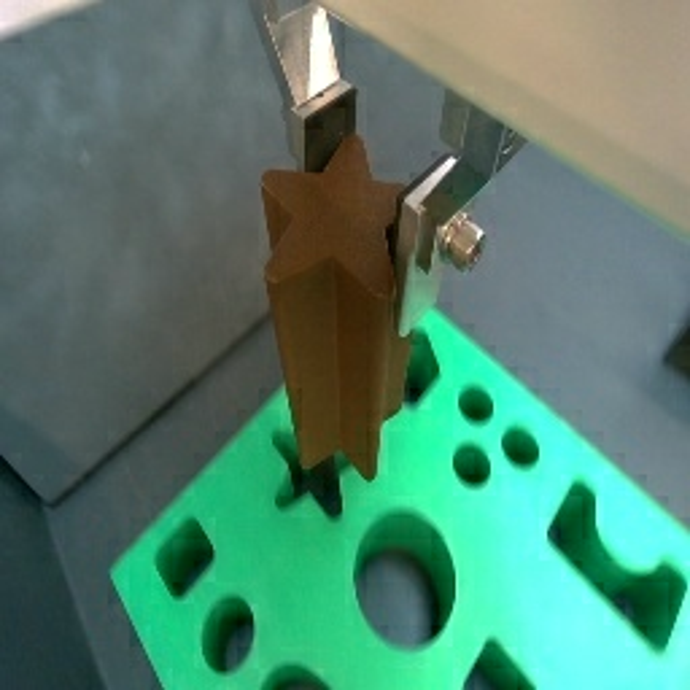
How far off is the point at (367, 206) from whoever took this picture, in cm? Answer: ~12.8 centimeters
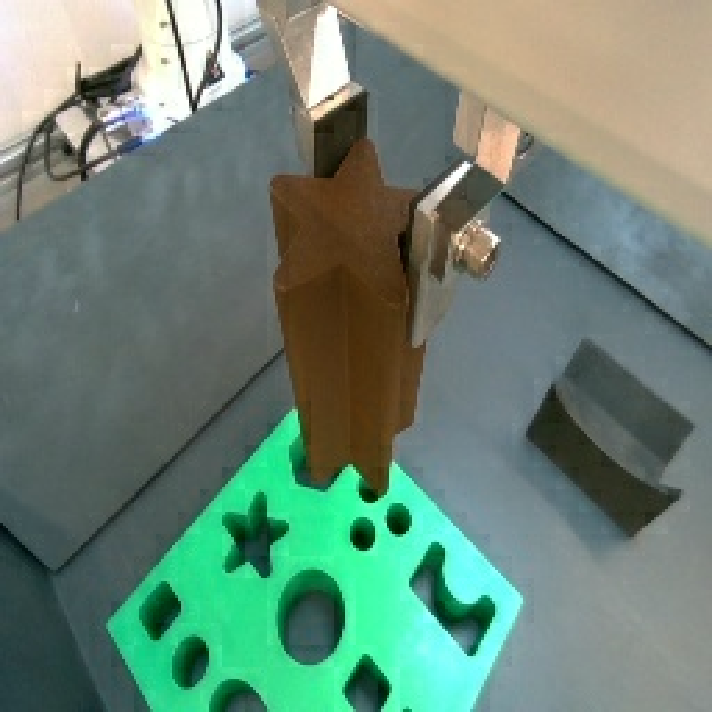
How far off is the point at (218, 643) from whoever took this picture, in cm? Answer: ~32.5 centimeters
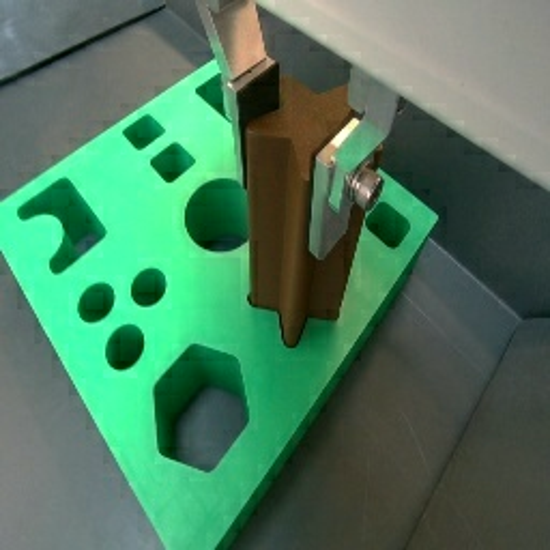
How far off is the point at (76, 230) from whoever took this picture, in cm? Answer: ~27.9 centimeters
